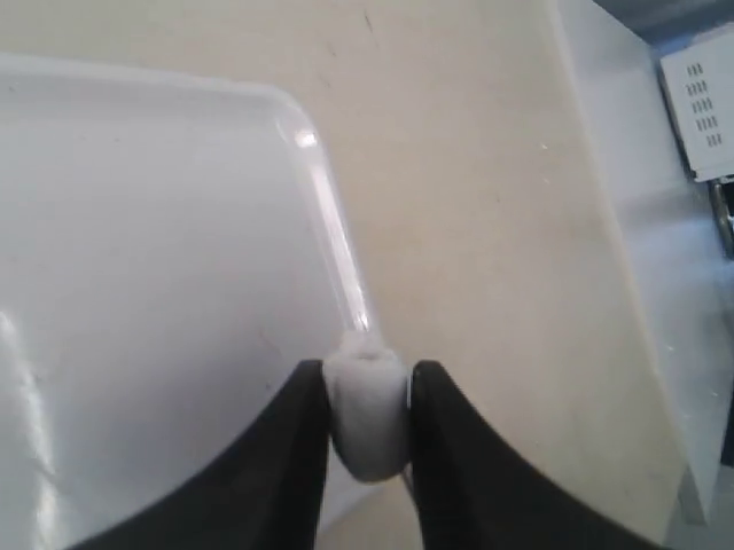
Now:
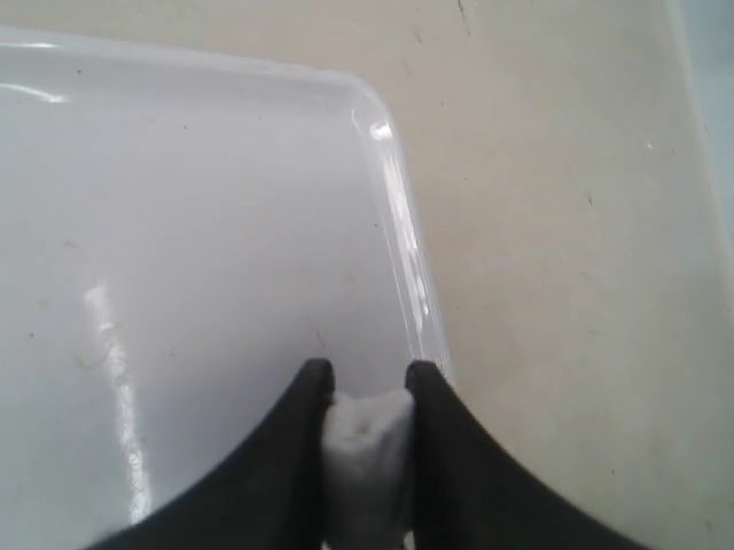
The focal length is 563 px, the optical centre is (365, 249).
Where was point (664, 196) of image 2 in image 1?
[559, 192]
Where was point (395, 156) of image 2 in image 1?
[322, 165]
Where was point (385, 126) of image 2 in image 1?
[311, 136]
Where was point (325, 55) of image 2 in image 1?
[246, 69]
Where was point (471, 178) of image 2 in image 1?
[392, 182]
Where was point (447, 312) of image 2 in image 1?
[381, 311]
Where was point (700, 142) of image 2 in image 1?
[585, 141]
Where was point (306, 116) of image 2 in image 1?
[234, 129]
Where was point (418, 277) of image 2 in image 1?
[352, 280]
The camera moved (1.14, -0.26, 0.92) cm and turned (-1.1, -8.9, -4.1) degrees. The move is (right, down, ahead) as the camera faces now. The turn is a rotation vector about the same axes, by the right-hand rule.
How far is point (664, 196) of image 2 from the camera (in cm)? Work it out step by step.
In image 1: (559, 192)
Lens distortion: small
Without the rotation = (559, 192) rotated by (1.1, 8.9, 4.1) degrees = (668, 195)
Parallax in x = 668 - 664 = 4 px, too small to triangulate
Estimated depth: about 56.4 cm
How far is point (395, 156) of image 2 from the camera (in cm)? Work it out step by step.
In image 1: (322, 165)
Lens distortion: small
Without the rotation = (322, 165) rotated by (1.1, 8.9, 4.1) degrees = (416, 154)
Parallax in x = 416 - 395 = 21 px
Pixels from centre = 416 - 365 = 51 px
Depth = (focal length * move right - pixels from centre * move ahead) / parallax = (563 * 1.14 - 51 * 0.92) / 21 = (641.82 - 46.92) / 21 = 594.9 / 21 = 28.3 cm
